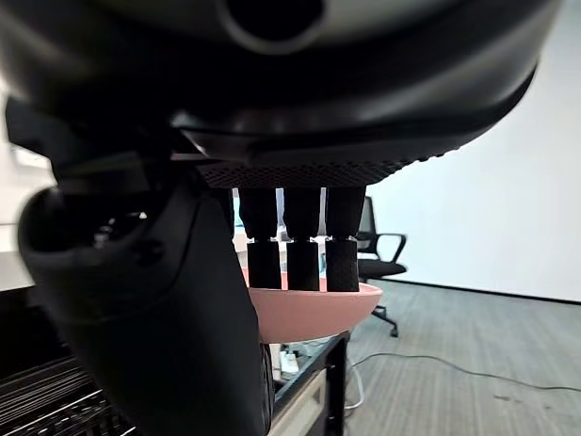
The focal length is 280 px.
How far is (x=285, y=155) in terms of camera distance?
6.1cm

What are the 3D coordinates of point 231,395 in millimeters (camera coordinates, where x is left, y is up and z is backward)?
(14, -42, -65)

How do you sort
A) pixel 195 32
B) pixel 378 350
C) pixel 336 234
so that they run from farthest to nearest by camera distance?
1. pixel 378 350
2. pixel 336 234
3. pixel 195 32

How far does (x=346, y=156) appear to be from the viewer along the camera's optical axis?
0.206 ft

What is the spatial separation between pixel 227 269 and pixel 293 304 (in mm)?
37

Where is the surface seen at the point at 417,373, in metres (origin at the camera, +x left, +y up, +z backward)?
(-0.617, -0.755, -1.346)

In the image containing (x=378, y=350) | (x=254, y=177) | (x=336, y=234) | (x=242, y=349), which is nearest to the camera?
(x=242, y=349)

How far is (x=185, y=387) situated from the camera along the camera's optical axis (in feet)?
0.193

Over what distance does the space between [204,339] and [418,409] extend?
1391 mm

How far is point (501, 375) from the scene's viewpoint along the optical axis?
1338mm

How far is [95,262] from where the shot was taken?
0.048 metres

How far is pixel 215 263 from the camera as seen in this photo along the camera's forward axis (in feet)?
0.209

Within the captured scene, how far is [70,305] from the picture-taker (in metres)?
0.050

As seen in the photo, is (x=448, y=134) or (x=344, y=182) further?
(x=344, y=182)

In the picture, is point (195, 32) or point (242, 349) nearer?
point (195, 32)

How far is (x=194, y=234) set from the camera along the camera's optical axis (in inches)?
2.36

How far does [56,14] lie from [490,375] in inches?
71.51

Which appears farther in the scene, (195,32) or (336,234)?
(336,234)

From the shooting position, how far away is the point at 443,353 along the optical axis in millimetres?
1526

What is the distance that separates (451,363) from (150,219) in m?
1.788

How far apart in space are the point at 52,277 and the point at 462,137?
8.2 centimetres

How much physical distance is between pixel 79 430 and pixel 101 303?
1.740 feet

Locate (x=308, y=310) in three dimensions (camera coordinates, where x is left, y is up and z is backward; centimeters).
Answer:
(-0.6, -3.2, -9.8)
